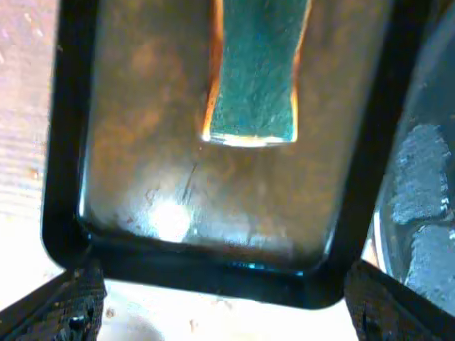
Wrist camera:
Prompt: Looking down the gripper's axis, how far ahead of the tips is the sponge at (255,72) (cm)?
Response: 10.9

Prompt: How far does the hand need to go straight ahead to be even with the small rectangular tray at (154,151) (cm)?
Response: 12.2

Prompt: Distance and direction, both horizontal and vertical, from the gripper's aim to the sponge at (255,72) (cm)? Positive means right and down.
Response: (+1.7, -3.8)

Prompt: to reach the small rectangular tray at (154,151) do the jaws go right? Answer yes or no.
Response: no

